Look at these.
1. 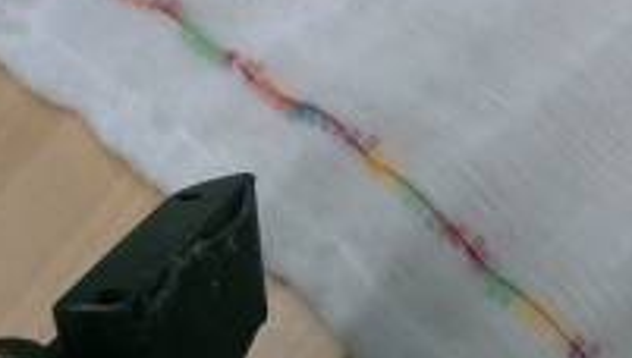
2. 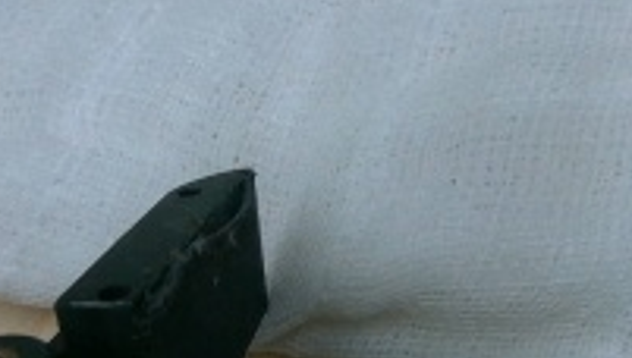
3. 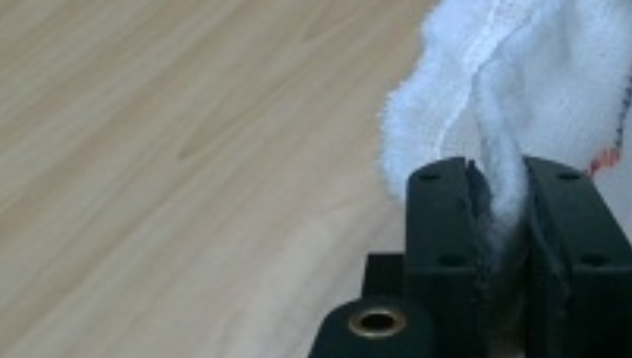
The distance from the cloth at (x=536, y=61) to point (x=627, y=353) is 60 mm.
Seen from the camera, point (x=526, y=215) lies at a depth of 94 mm.
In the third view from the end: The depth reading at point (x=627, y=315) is 107 mm.
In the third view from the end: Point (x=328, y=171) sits 136 mm from the camera.
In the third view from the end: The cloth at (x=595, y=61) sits 128 mm from the camera.
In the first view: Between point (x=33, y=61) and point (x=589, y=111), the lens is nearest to point (x=589, y=111).
